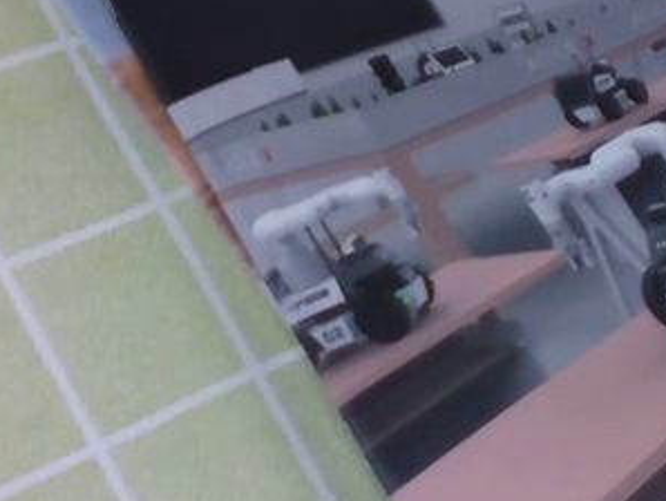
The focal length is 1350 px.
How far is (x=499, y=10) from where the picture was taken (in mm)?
358

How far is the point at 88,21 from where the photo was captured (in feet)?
1.119

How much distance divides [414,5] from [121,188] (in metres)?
0.090

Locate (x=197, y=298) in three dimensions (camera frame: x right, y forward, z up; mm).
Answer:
(-32, 321, -11)

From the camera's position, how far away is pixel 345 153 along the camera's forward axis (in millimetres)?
329

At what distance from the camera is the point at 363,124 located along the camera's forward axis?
1.095ft

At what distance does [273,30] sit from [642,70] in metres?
0.100

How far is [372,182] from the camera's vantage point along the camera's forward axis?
32.7 centimetres

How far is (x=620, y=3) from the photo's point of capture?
368 mm

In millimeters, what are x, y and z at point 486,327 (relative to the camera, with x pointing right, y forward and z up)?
(36, 318, -18)

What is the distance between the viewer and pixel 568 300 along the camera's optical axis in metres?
0.326

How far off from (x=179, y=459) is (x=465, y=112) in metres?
0.113

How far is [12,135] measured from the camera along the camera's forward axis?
32.9cm

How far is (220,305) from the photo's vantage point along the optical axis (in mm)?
321

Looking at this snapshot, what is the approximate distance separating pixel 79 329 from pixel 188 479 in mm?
43

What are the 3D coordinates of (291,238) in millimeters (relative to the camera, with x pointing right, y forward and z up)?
(-10, 316, 3)

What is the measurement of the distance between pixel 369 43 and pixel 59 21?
7.7 cm
